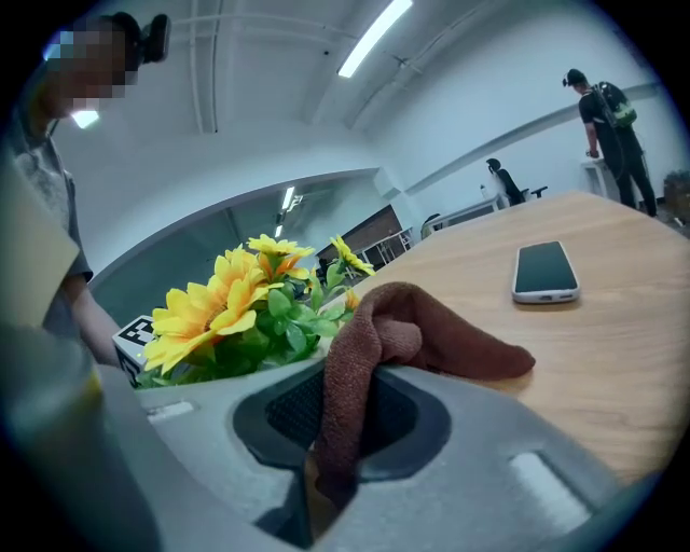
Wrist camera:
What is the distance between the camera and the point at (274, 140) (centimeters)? 192.9 cm.
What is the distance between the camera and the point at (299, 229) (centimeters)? 673.4 cm.
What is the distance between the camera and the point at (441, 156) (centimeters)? 215.3 cm.
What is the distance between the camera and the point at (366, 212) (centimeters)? 411.6 cm.
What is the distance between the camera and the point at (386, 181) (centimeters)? 300.1 cm.
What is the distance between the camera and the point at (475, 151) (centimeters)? 173.0 cm.
